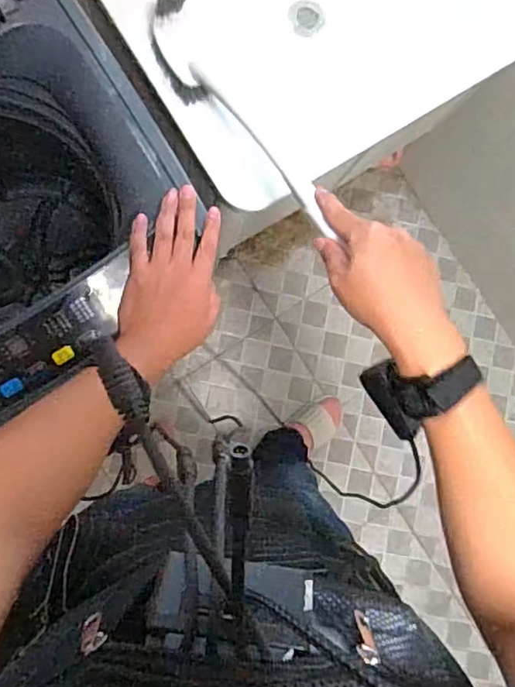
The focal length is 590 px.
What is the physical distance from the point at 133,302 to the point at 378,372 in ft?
0.93

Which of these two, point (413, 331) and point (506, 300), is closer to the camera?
point (413, 331)

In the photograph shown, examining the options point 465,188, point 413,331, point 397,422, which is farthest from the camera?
point 465,188

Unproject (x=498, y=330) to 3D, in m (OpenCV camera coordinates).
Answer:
(0.712, -0.039, 1.760)

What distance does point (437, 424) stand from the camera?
1.548 feet

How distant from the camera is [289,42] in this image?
0.95m

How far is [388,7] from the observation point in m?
0.97

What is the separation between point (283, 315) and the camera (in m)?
1.67

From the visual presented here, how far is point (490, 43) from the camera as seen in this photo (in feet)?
3.11

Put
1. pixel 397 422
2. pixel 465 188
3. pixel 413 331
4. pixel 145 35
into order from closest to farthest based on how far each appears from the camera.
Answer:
pixel 413 331
pixel 397 422
pixel 145 35
pixel 465 188

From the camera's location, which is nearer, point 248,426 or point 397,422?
point 397,422

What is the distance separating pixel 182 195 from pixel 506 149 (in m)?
1.06

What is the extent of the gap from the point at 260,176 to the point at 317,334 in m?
0.90

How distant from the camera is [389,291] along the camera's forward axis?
1.621 ft

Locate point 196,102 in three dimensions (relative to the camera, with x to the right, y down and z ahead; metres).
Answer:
(-0.082, -0.322, 0.786)

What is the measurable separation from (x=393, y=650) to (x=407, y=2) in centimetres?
97.3

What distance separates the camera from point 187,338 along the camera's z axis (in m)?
0.66

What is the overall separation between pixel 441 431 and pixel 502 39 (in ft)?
2.49

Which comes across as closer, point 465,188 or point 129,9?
point 129,9

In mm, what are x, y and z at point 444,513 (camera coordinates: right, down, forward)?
(152, 138, 482)

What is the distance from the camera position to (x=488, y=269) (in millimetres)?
1703

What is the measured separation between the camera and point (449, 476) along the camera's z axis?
1.546 feet

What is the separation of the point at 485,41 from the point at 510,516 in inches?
32.00
